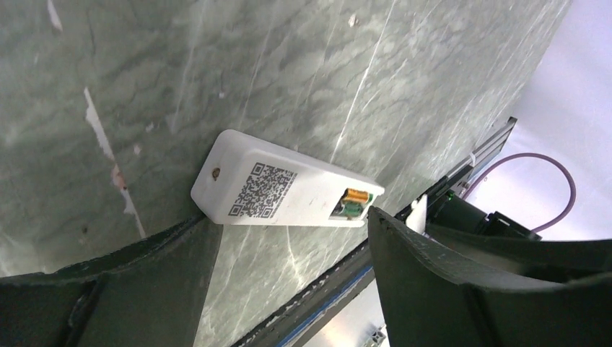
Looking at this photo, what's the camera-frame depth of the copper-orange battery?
Somewhere near 0.195 meters.

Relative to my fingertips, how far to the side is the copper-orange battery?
Just about 0.036 meters right.

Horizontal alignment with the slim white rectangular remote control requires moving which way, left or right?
The answer is left.

